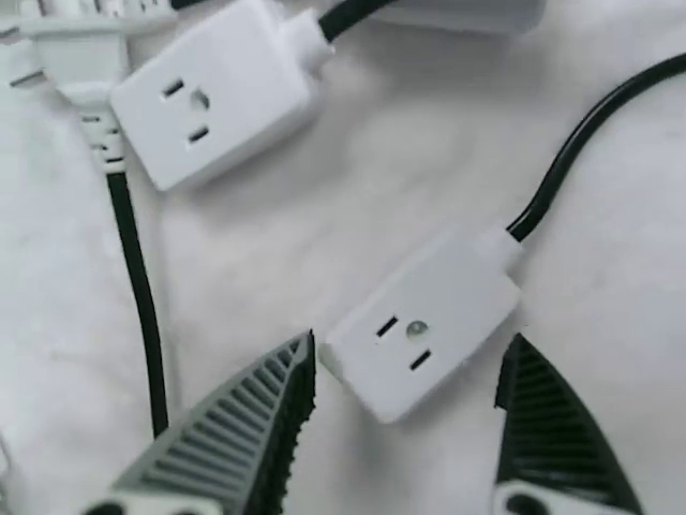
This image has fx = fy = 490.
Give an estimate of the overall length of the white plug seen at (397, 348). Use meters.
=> 0.056 m
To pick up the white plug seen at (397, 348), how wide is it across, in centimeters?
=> 2.7 cm
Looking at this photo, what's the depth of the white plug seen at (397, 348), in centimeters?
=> 12.3 cm
